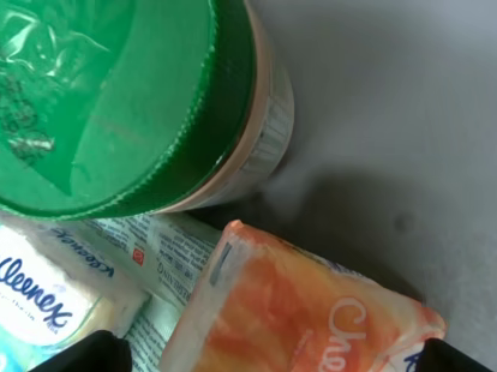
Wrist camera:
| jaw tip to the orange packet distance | 0.8 centimetres |
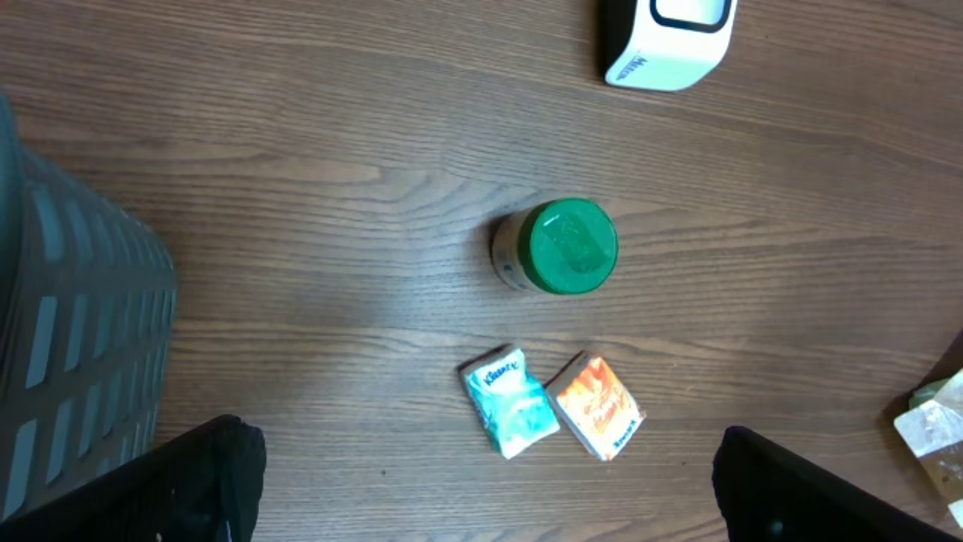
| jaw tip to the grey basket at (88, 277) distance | 16.2 centimetres |
